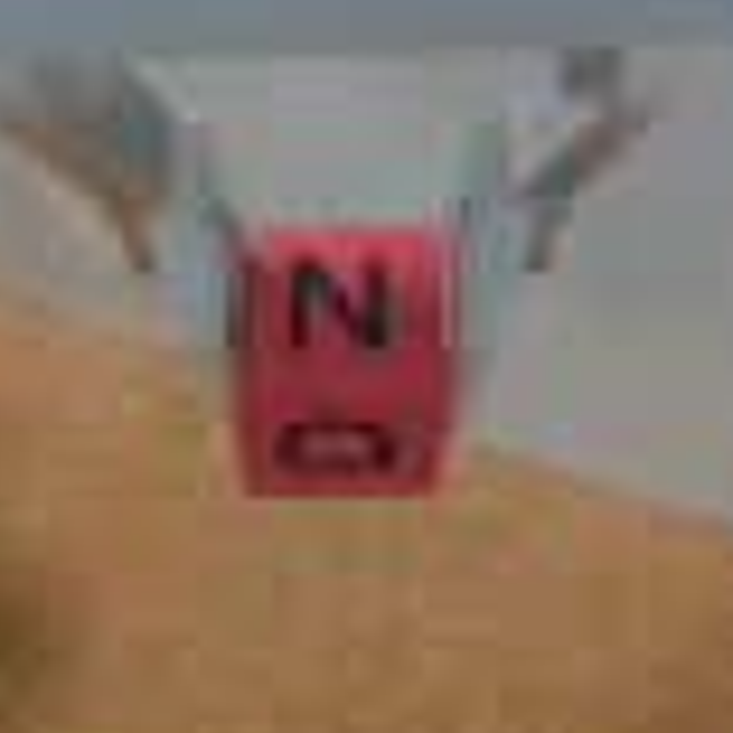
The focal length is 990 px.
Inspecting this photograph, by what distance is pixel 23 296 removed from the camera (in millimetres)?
515

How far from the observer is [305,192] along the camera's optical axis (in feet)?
1.36

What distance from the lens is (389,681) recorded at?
0.41 meters

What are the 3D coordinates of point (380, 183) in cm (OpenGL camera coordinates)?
(0.6, 7.4, -39.9)

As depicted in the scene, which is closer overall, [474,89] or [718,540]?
[474,89]

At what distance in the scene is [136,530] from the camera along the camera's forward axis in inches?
17.53

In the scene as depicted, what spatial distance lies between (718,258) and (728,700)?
0.19 m

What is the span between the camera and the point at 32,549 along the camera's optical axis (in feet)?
1.44

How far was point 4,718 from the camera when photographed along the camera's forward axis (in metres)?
0.39

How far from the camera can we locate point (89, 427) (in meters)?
0.48

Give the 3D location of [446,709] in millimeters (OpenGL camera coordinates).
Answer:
(32, -139, -401)

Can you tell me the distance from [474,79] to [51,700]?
289 millimetres

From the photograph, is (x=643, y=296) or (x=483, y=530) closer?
(x=643, y=296)

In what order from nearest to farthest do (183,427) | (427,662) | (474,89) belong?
(474,89) < (427,662) < (183,427)

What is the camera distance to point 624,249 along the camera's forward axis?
362 millimetres

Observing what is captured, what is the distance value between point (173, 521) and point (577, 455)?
0.19 m

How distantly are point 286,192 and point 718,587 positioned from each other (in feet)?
0.85

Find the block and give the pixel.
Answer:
(343,371)
